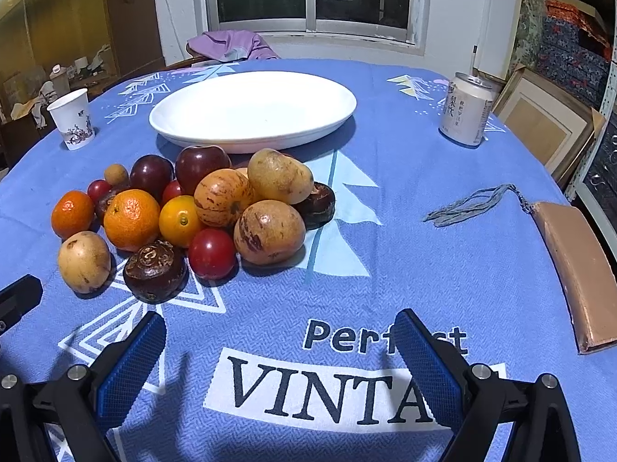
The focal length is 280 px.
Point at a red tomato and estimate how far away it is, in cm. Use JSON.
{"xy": [212, 252], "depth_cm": 16.7}
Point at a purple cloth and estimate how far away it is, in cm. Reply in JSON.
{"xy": [222, 46], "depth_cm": 100.1}
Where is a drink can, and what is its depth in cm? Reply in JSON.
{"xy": [469, 103], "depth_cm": 26.6}
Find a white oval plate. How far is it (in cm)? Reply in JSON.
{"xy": [247, 111], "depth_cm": 35.6}
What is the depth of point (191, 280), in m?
0.181
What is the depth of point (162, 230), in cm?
18.4
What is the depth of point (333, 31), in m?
1.188
